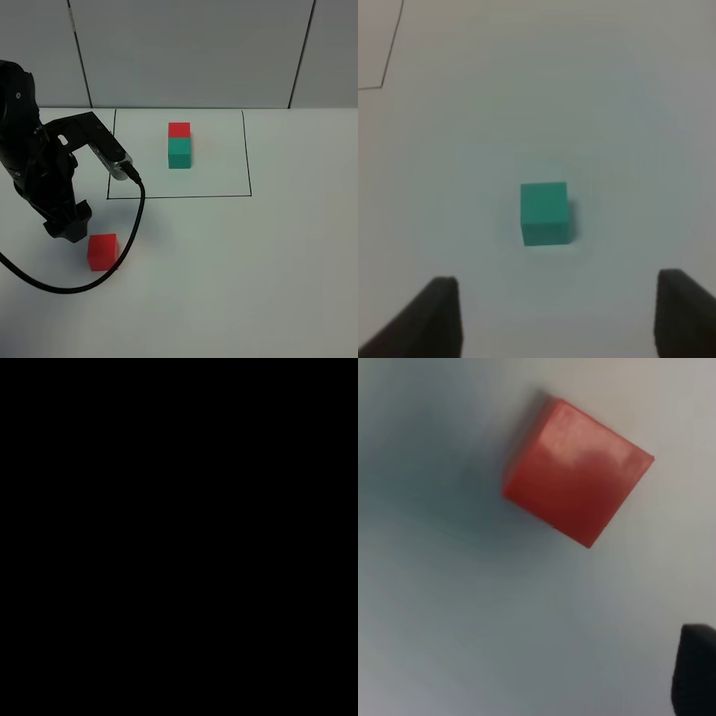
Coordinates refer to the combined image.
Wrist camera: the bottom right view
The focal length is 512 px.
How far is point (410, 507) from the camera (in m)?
0.22
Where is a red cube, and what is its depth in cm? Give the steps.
Location: (577, 472)
Endpoints: (538, 518), (598, 422)
Span in pixels = √((598 − 538)² + (518 − 422)²) = 113 px
Actual span ≈ 4.0 cm
Depth = focal length × actual span ÷ span in pixels = 512 × 4.0 ÷ 113 = 18.1 cm
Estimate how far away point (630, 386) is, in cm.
20.1
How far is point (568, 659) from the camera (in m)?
0.23
